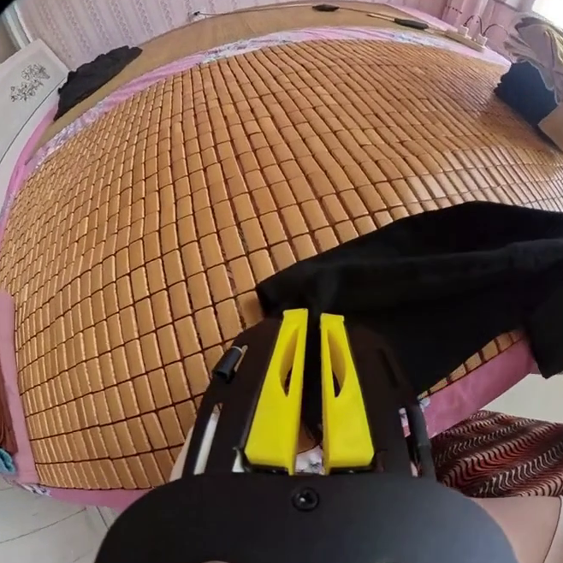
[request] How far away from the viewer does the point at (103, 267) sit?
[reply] Around 30.3 centimeters.
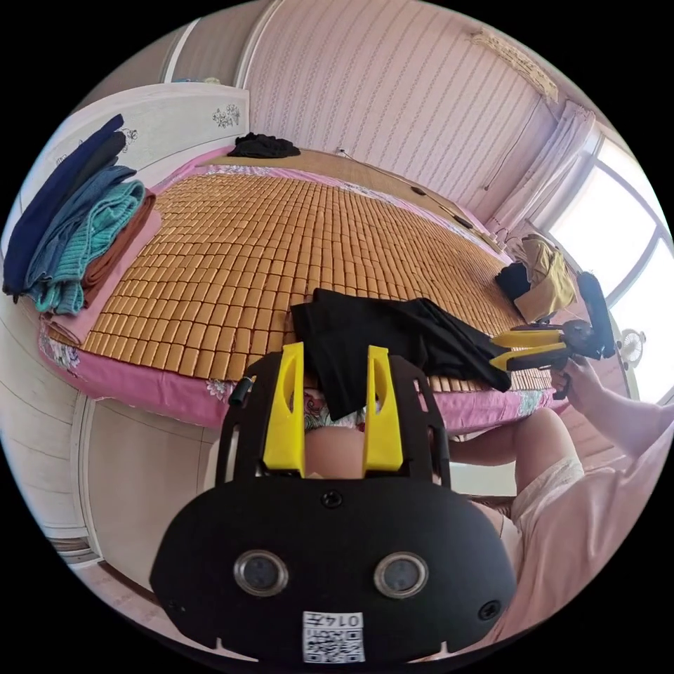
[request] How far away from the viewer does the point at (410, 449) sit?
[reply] Around 6.4 centimeters.
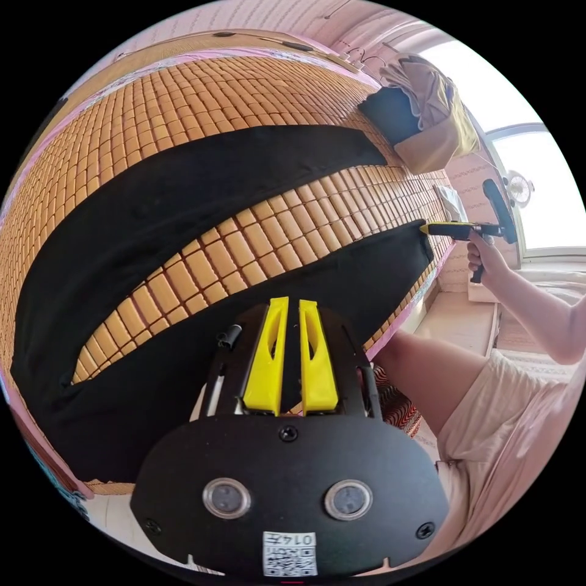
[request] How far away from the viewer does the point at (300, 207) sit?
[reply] Around 23.1 centimeters.
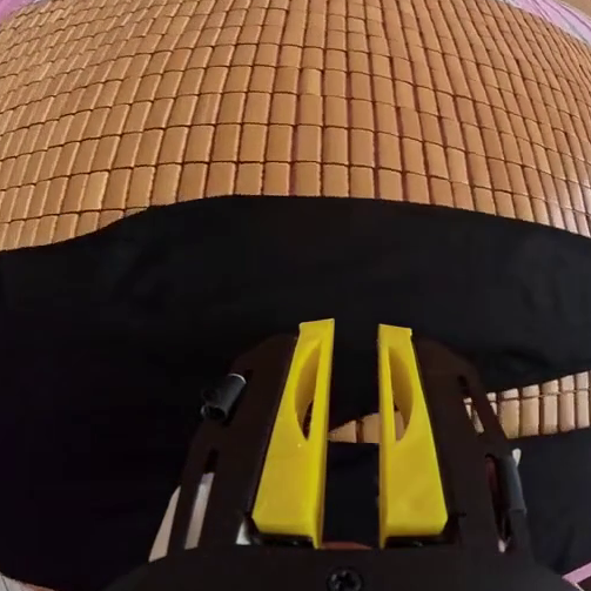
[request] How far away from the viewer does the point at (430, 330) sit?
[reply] Around 25.1 centimeters.
